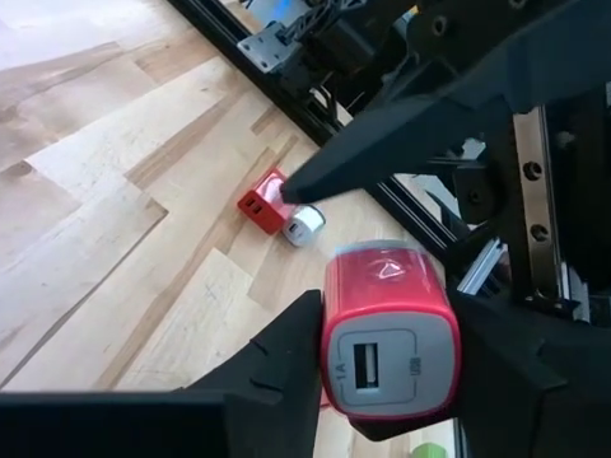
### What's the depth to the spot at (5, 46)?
It's 32.9 cm away.

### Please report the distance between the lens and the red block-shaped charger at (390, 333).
Its depth is about 8.0 cm.

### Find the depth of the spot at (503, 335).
It's about 7.4 cm away.

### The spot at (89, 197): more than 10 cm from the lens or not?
yes

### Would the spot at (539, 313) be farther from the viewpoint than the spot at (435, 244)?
no

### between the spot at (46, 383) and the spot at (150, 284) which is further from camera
the spot at (150, 284)

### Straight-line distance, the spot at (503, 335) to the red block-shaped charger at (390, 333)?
Around 2.1 cm, point to point.

